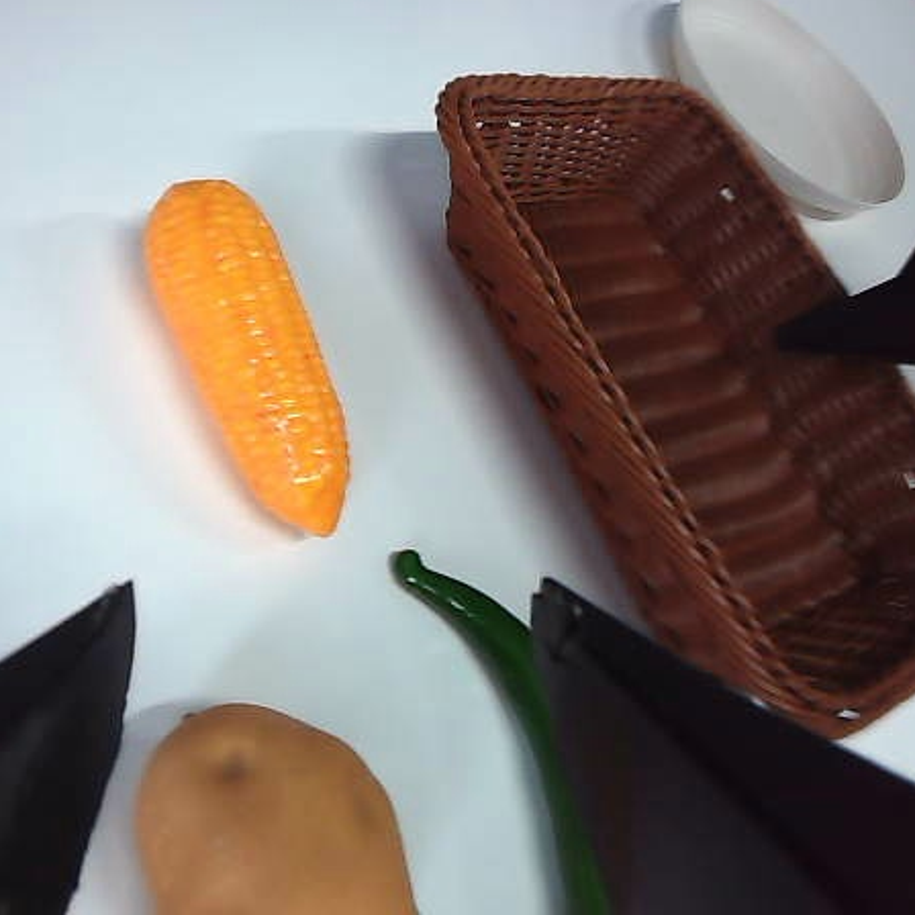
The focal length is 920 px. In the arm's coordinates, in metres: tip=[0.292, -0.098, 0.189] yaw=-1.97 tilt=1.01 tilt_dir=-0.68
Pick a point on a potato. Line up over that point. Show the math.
Potato: pixel (264, 817)
Spot straight below the gripper: (130, 803)
Error right in the image ≈ 0.026 m
Error up in the image ≈ -0.007 m
Image right, in the arm's axes = (cos(yaw), sin(yaw)) = (cos(-1.97), sin(-1.97)) = (-0.389, -0.921)
Image up, in the arm's axes = (-sin(yaw), cos(yaw)) = (0.921, -0.389)
Move = error right × image right + error up × image up = 0.026 × (-0.389, -0.921) + (-0.007) × (0.921, -0.389) = (-0.017, -0.021) m
New position = tip + move = (0.292, -0.098) + (-0.017, -0.021) = (0.275, -0.119) m
Distance to move = √((-0.017)² + (-0.021)²) = 0.027 m
Lined up already (within 0.02 m)? 0.027 ≥ 0.02, so no
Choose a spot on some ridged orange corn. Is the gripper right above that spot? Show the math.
Ridged orange corn: pixel (219, 270)
Spot straight below the gripper: (130, 803)
Error right in the image ≈ 0.006 m
Error up in the image ≈ 0.169 m
Image right, in the arm's axes = (cos(yaw), sin(yaw)) = (cos(-1.97), sin(-1.97)) = (-0.389, -0.921)
Image up, in the arm's axes = (-sin(yaw), cos(yaw)) = (0.921, -0.389)
Move = error right × image right + error up × image up = 0.006 × (-0.389, -0.921) + 0.169 × (0.921, -0.389) = (0.153, -0.071) m
New position = tip + move = (0.292, -0.098) + (0.153, -0.071) = (0.445, -0.169) m
Distance to move = √(0.153² + (-0.071)²) = 0.169 m
Lined up (within 0.02 m)? 0.169 ≥ 0.02, so no
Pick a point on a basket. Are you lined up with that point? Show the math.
Basket: pixel (781, 501)
Spot straight below the gripper: (130, 803)
Error right in the image ≈ 0.278 m
Error up in the image ≈ 0.153 m
Image right, in the arm's axes = (cos(yaw), sin(yaw)) = (cos(-1.97), sin(-1.97)) = (-0.389, -0.921)
Image up, in the arm's axes = (-sin(yaw), cos(yaw)) = (0.921, -0.389)
Move = error right × image right + error up × image up = 0.278 × (-0.389, -0.921) + 0.153 × (0.921, -0.389) = (0.033, -0.316) m
New position = tip + move = (0.292, -0.098) + (0.033, -0.316) = (0.325, -0.414) m
Distance to move = √(0.033² + (-0.316)²) = 0.318 m
Lined up (within 0.02 m)? 0.318 ≥ 0.02, so no
